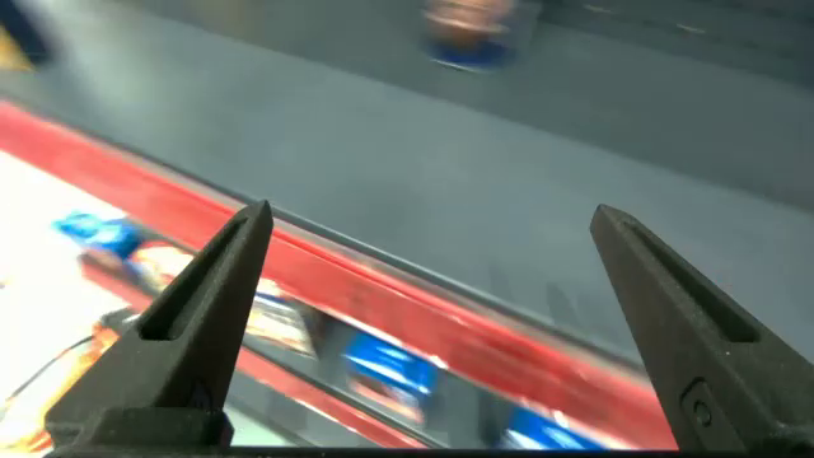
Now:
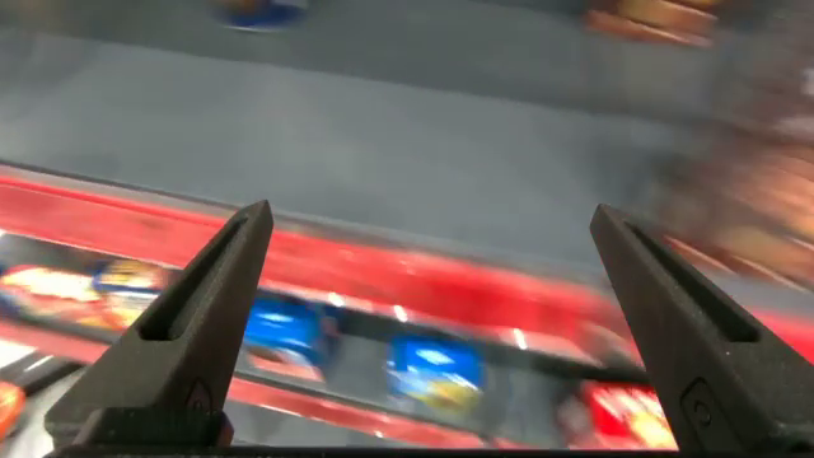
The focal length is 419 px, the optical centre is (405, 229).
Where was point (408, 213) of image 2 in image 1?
hidden
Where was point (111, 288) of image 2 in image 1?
hidden
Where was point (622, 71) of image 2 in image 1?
out of view
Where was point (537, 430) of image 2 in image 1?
out of view
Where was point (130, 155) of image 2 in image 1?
[339, 185]
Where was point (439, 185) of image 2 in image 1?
hidden
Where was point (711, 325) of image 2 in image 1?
on the gripper
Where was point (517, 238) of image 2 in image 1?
hidden
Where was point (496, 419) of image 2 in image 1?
out of view
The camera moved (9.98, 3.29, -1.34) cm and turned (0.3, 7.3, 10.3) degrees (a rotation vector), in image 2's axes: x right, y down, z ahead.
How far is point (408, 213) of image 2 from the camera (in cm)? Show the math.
In image 1: hidden, so can't triangulate
Estimated depth ≈ 25.0 cm
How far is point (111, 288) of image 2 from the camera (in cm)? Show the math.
In image 1: hidden, so can't triangulate
Estimated depth ≈ 48.8 cm
